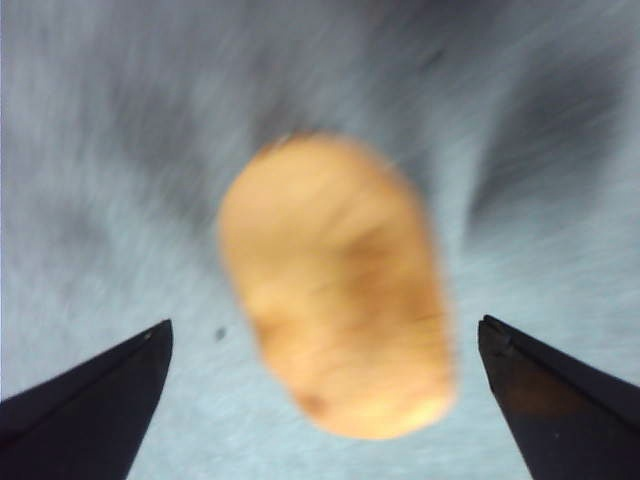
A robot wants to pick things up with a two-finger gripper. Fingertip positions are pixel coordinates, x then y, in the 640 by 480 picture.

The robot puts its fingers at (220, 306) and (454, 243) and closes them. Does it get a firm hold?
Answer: Yes

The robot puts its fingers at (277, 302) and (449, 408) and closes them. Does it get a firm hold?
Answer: No

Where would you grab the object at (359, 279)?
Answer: [[218, 315], [463, 234]]

